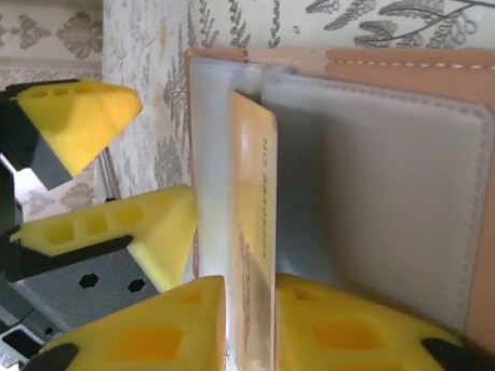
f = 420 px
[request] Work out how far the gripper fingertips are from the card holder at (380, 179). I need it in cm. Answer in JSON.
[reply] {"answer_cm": 3.8}
